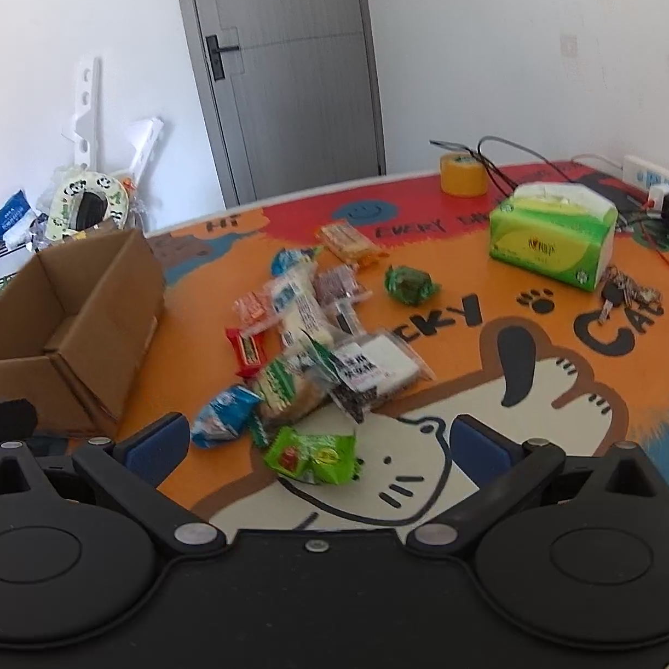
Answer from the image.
1. If the red bar had been mistakenly moved to exactly where the yellow tape roll is, which way would it need to go back in the image, right or left?
left
2. A pointer held at the yellow tape roll should indicate the green packet at (311, 453). Which way in the image does it aim horizontally, left or right?
left
3. Starting from the middle of the photo, should the arm slide left or right to avoid the green tissue box at (552, 234)?
left
4. Tap the green candy at (407, 284) on its side nearest the red bar. Does it scoot right or left as the camera sees it?
right
